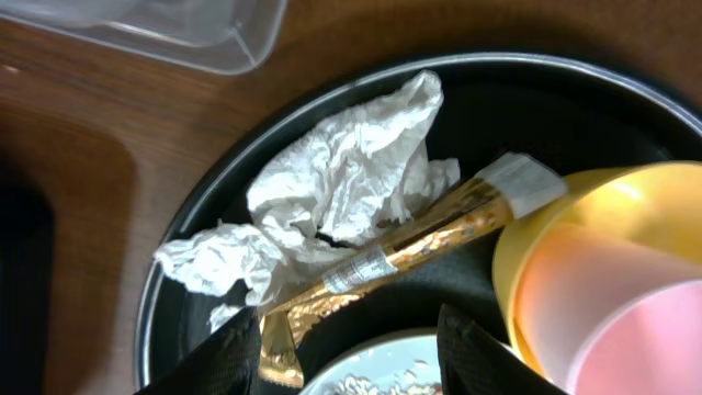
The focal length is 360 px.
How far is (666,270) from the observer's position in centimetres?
11.4

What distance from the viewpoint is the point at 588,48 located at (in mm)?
177

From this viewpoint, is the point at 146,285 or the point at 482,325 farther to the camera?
the point at 482,325

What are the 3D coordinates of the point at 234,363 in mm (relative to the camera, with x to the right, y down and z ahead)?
(-24, 34, 73)

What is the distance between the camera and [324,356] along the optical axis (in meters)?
0.212

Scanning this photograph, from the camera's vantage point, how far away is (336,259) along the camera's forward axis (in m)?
0.166

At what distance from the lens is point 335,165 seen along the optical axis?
16.8 centimetres

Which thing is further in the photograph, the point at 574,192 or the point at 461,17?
the point at 461,17

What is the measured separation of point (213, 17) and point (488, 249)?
18.3cm

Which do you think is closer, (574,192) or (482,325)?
(574,192)

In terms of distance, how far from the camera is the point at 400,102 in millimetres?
159

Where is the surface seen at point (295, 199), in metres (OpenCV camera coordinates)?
(-0.027, 0.000, 0.171)

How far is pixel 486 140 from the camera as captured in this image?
182 millimetres

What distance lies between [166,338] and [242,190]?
0.097 meters

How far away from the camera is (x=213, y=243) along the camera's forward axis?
173 millimetres

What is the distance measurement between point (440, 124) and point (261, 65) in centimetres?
9.3

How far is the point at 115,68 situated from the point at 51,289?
13.0 cm

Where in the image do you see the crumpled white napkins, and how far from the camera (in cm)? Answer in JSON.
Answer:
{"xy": [351, 165], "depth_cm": 16.5}
